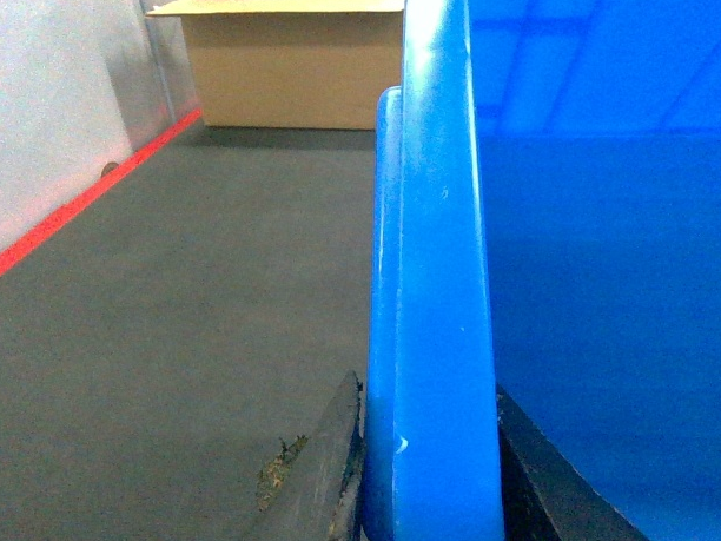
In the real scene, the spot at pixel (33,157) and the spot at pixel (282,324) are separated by 53.8 cm, point to point.
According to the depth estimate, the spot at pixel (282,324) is 51.6 cm from the camera.
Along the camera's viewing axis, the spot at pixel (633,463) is 21.5 cm out.
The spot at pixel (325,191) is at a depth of 81.0 cm.
